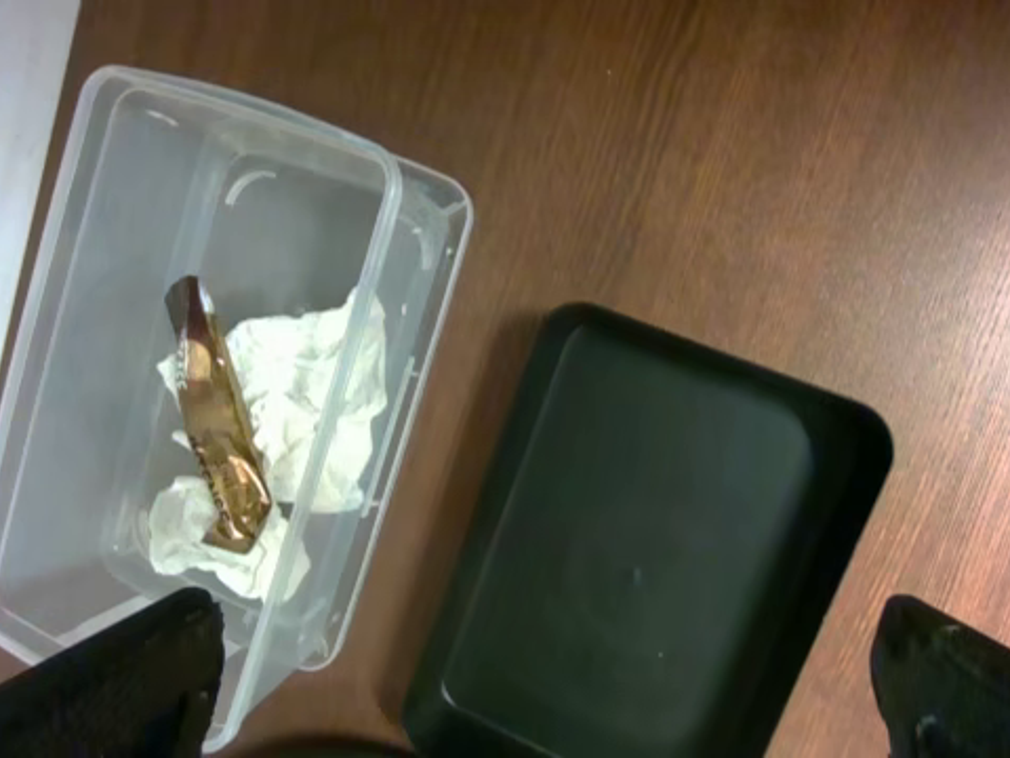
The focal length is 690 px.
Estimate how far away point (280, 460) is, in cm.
41.0
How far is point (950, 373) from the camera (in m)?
0.355
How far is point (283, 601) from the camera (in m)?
0.349
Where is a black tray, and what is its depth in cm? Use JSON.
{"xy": [687, 474], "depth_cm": 38.3}
